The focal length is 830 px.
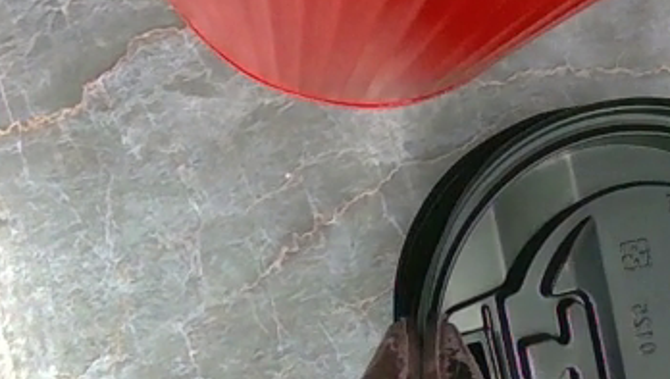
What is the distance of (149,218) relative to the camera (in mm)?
203

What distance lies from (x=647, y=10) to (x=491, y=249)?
9.2 cm

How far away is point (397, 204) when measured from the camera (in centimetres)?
20.6

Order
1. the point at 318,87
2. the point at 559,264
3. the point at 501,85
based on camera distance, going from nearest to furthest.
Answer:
the point at 559,264, the point at 318,87, the point at 501,85

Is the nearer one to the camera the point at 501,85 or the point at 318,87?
the point at 318,87

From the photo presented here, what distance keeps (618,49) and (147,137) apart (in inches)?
4.67

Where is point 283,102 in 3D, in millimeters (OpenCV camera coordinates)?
(-11, -20, 204)

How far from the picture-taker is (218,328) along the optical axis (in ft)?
0.669

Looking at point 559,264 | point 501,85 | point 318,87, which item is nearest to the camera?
point 559,264

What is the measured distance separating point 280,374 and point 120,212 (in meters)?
0.054

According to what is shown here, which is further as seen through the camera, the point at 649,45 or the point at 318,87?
the point at 649,45

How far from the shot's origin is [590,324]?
163 millimetres

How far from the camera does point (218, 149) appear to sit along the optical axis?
20.4 cm

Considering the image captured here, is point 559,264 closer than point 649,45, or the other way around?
point 559,264

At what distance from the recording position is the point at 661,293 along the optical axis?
16.4 cm

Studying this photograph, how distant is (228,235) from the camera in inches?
8.03

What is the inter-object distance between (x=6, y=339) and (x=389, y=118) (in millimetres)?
104

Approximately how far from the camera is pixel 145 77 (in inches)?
8.00

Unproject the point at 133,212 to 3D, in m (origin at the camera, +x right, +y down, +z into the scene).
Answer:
(-0.047, 0.006, 0.203)

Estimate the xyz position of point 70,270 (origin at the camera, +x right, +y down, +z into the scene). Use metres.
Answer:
(-0.061, 0.019, 0.203)

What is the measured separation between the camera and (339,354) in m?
0.205

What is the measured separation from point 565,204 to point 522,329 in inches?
1.03
